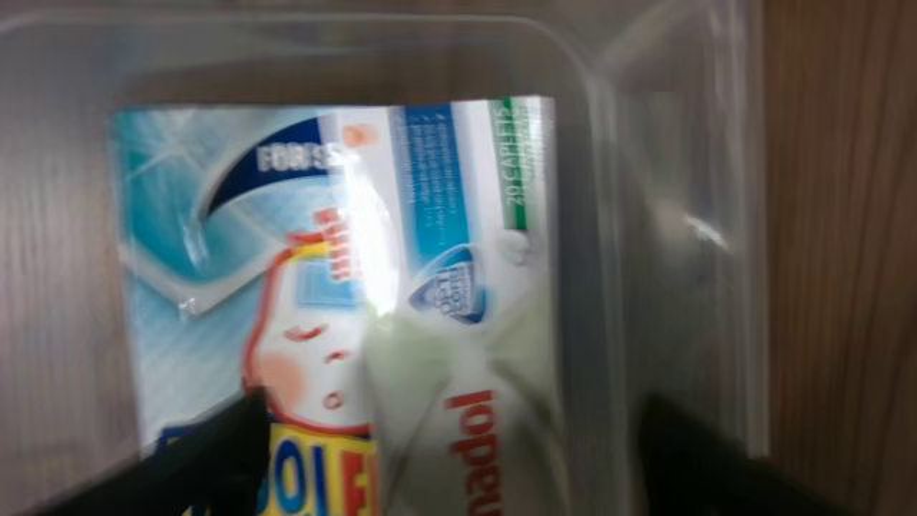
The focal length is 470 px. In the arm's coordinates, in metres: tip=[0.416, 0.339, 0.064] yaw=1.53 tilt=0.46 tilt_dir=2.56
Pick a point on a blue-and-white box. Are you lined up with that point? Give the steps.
Blue-and-white box: at (235, 273)
Going straight down, the gripper lands at: (441, 407)
Error right in the picture ≈ -0.048 m
Error up in the picture ≈ 0.029 m
Picture right, in the arm's axes = (cos(yaw), sin(yaw)) = (cos(1.53), sin(1.53)) = (0.041, 0.999)
Picture up, in the arm's axes = (-sin(yaw), cos(yaw)) = (-0.999, 0.041)
Move = error right × picture right + error up × picture up = -0.048 × (0.041, 0.999) + 0.029 × (-0.999, 0.041) = (-0.031, -0.047) m
Target = tip + move = (0.416, 0.339) + (-0.031, -0.047) = (0.385, 0.292) m
Distance to move = √((-0.031)² + (-0.047)²) = 0.056 m
Lined up (within 0.02 m)? 0.056 ≥ 0.02, so no
